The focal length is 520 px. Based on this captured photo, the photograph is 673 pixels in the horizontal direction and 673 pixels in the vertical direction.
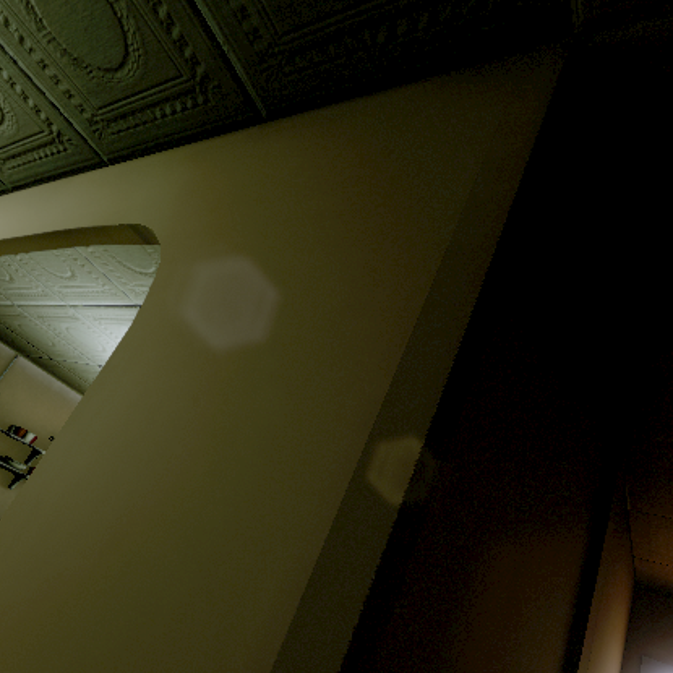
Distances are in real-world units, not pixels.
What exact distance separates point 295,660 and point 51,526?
2.37 feet

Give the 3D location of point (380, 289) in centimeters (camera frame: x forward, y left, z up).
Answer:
(110, -9, 9)

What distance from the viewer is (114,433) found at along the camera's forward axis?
1.21 meters

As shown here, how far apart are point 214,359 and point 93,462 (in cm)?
38

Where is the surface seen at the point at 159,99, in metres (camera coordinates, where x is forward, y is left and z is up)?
(2.05, 0.66, 0.86)

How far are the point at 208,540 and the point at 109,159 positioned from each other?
2125mm

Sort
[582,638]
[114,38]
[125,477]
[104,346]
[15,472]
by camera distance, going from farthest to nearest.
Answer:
[15,472]
[104,346]
[582,638]
[114,38]
[125,477]

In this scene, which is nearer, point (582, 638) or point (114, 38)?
point (114, 38)

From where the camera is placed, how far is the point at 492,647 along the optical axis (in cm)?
119

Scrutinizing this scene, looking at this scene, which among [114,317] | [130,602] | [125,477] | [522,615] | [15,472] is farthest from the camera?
[15,472]

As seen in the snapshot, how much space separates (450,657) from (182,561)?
56 cm

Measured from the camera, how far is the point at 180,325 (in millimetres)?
1375

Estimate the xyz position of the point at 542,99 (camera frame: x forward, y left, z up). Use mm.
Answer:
(1245, -459, 518)

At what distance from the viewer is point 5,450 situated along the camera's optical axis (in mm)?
6543

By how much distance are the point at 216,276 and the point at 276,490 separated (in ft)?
2.41

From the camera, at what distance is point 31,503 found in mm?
1193

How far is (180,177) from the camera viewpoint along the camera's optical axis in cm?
201

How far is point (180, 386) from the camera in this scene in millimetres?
1207

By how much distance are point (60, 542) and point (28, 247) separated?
2.00m

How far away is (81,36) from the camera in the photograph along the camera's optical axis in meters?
1.95

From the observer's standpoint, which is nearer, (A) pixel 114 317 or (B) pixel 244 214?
(B) pixel 244 214

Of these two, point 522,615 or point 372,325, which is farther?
point 522,615

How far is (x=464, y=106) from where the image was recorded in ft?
4.54
